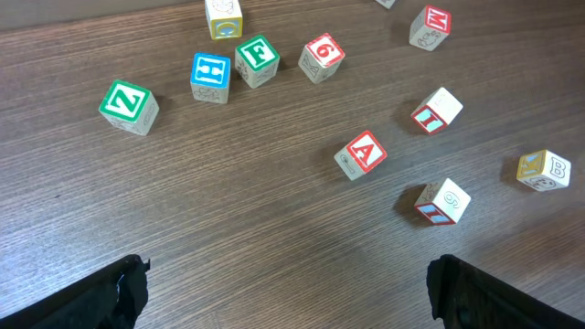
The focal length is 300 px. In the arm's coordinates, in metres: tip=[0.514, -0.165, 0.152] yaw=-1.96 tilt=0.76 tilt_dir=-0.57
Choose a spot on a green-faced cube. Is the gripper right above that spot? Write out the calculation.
Green-faced cube: at (257, 55)
Where the gripper would land: (257, 259)
Error right in the image: about -0.010 m
Error up in the image: about 0.174 m
Image right, in the arm's axes = (cos(yaw), sin(yaw)) = (cos(-1.96), sin(-1.96)) = (-0.379, -0.925)
Image up, in the arm's axes = (-sin(yaw), cos(yaw)) = (0.925, -0.379)
Move = error right * image right + error up * image up = -0.010 * (-0.379, -0.925) + 0.174 * (0.925, -0.379) = (0.165, -0.057) m
New position = tip + move = (0.514, -0.165) + (0.165, -0.057) = (0.679, -0.222) m
Length of the move = sqrt(0.165^2 + (-0.057)^2) = 0.175 m
Lined up (within 0.02 m)? 0.175 >= 0.02, so no
